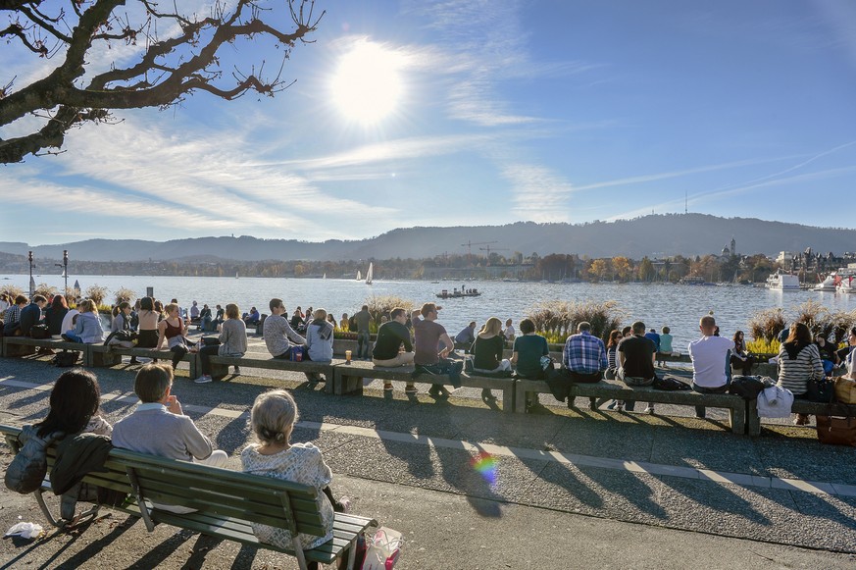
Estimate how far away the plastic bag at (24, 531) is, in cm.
438.3
